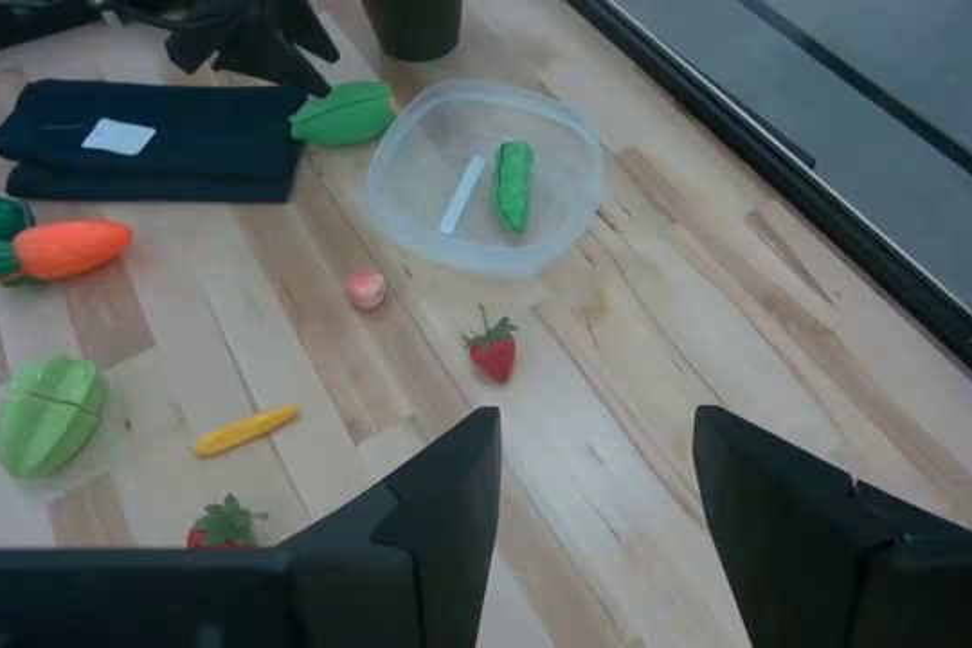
(1) Keeping the green pea pod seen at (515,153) still, would the gripper need to go left to be in line with it? True or false?
Solution: true
(2) For moving the strawberry seen at (492,348) to the green pea pod, state the direction in the image: up or down.
Solution: up
(3) Gripper to the right of the strawberry seen at (492,348)? True or false?
Solution: true
